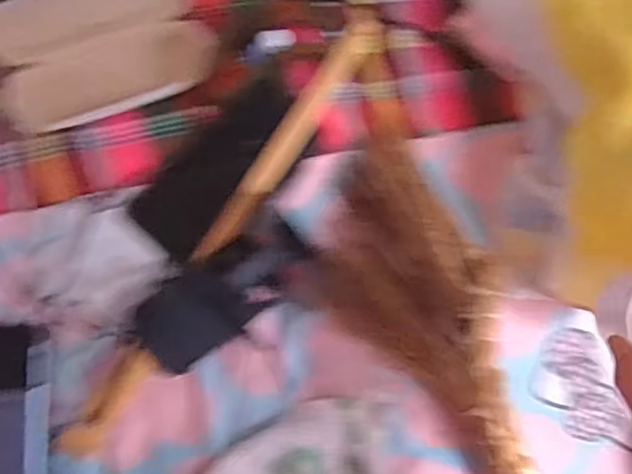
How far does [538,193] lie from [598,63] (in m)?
0.12

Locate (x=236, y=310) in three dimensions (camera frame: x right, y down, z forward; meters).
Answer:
(-0.064, 0.060, 0.492)

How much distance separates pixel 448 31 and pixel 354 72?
0.317ft

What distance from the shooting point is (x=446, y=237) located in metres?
0.51

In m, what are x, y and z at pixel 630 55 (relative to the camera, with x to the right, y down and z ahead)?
(0.238, -0.138, 0.439)

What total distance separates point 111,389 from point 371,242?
0.24 m

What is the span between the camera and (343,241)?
50.2 cm

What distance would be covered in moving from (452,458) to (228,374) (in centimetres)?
19.8

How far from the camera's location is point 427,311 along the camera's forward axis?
0.49 metres

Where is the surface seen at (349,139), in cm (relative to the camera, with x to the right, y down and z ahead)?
(3.0, -8.5, 52.0)

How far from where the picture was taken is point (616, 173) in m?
0.46

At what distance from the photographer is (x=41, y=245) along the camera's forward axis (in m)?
0.49

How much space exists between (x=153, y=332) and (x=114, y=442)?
0.09 meters

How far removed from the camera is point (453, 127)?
536 mm

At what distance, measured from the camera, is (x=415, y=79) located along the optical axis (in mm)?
537

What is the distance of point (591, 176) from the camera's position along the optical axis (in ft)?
1.54

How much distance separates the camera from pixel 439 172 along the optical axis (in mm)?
528

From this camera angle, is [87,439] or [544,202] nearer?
[87,439]

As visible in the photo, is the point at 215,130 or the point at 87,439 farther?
the point at 215,130

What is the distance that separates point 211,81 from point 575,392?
16.51 inches
